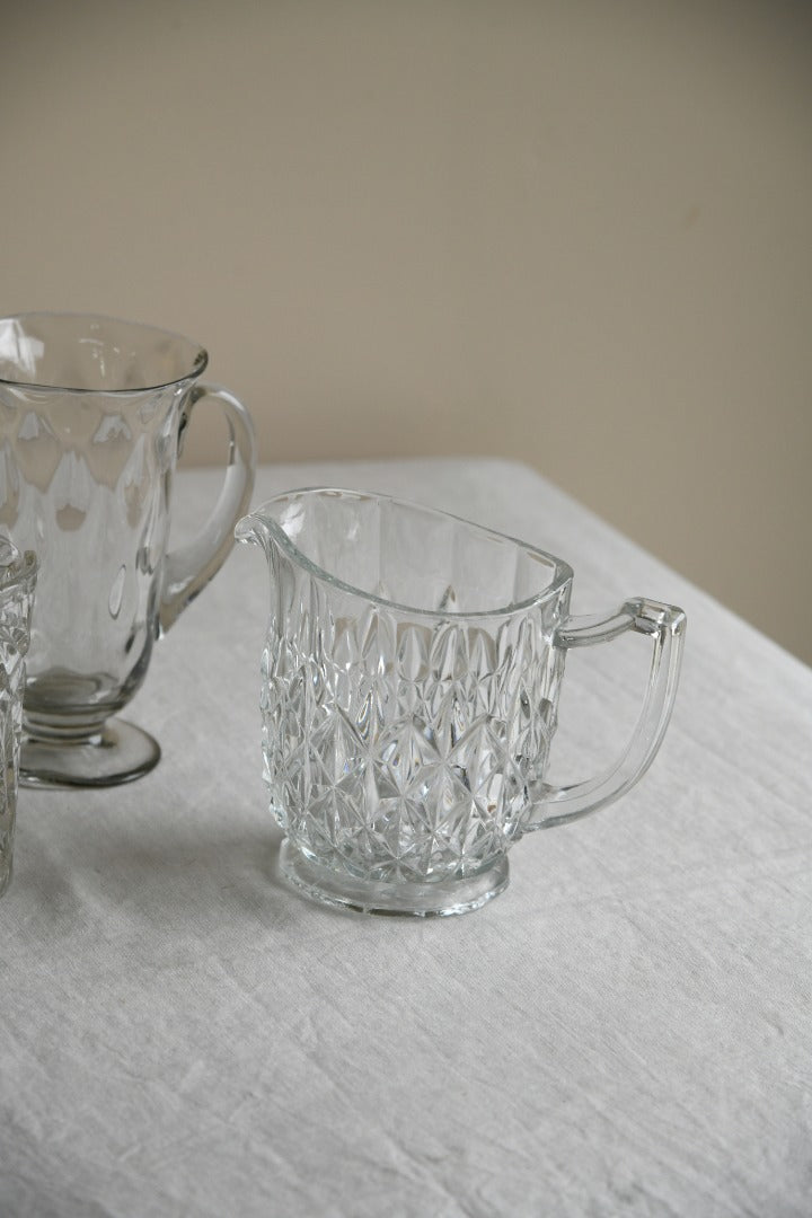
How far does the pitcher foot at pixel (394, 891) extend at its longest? 3.0 inches
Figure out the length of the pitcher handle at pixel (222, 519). 3.6 inches
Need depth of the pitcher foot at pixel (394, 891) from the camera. 30.1 inches
